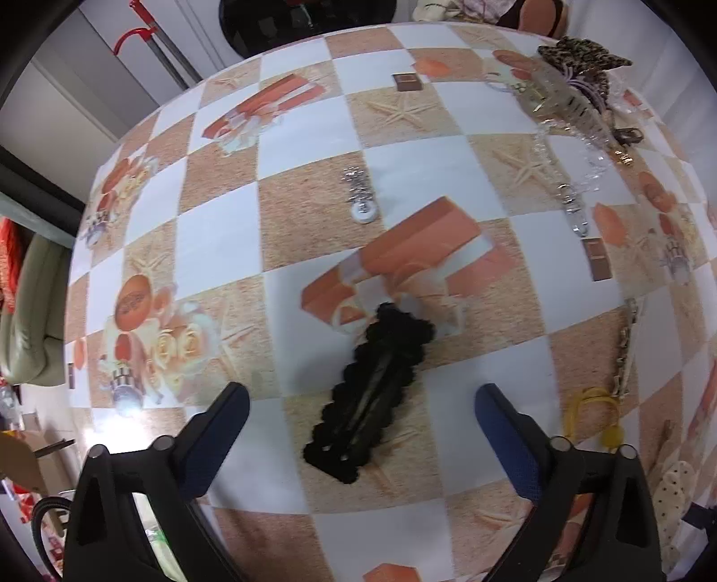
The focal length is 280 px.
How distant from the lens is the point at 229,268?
14.2 cm

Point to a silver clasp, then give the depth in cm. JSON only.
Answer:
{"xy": [572, 206], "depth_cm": 12.4}

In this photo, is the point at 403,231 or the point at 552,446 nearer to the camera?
the point at 552,446

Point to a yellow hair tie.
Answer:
(591,414)

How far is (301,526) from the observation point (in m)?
0.11

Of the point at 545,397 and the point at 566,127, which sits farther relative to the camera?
the point at 566,127

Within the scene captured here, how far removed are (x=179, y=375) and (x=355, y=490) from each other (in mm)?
116

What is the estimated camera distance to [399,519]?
0.342 ft

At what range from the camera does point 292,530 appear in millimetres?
108

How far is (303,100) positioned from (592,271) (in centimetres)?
22.6

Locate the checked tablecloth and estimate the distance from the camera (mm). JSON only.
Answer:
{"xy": [313, 134], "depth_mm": 154}

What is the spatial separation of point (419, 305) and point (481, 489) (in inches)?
3.82

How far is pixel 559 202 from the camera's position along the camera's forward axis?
0.413 feet

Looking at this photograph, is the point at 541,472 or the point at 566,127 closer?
the point at 541,472

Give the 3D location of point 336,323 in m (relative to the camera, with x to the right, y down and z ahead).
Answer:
(-0.012, 0.008, 0.128)

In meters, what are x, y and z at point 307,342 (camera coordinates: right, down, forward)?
(-0.026, 0.017, 0.128)

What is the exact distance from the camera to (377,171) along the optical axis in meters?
0.14

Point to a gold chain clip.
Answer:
[625,344]

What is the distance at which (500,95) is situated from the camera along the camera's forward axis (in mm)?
147

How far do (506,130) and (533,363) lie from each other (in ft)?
0.49

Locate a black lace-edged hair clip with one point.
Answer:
(374,399)

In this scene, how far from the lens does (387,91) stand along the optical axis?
0.511ft
